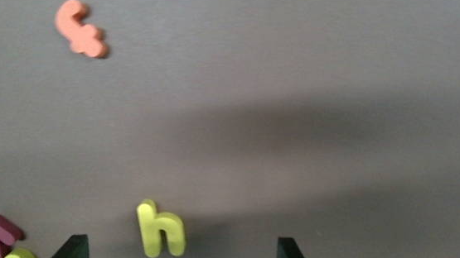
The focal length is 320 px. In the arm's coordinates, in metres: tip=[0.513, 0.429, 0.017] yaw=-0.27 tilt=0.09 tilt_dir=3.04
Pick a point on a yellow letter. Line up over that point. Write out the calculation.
Yellow letter: pixel (152, 222)
Where the gripper would land: (191, 223)
Gap right in the picture ≈ -0.021 m
Gap up in the picture ≈ 0.005 m
Picture right, in the arm's axes = (cos(yaw), sin(yaw)) = (cos(-0.27), sin(-0.27)) = (0.964, -0.267)
Picture up, in the arm's axes = (-sin(yaw), cos(yaw)) = (0.267, 0.964)
Move = gap right × picture right + gap up × picture up = -0.021 × (0.964, -0.267) + 0.005 × (0.267, 0.964) = (-0.019, 0.010) m
New position = tip + move = (0.513, 0.429) + (-0.019, 0.010) = (0.494, 0.439) m
Distance to move = √((-0.019)² + 0.010²) = 0.021 m
Lined up before the move (within 0.02 m)? 0.021 ≥ 0.02, so no
